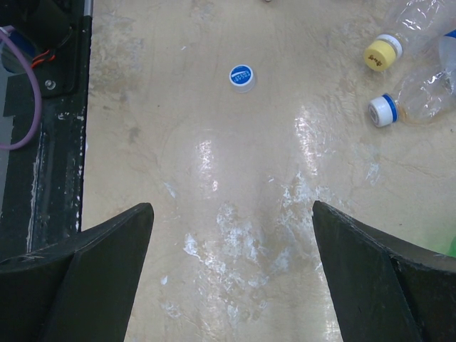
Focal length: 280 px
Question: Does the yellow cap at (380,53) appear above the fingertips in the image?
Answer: yes

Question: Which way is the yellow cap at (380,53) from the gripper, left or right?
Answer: right

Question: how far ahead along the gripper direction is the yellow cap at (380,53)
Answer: 0.187 meters

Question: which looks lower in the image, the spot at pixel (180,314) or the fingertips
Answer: the spot at pixel (180,314)

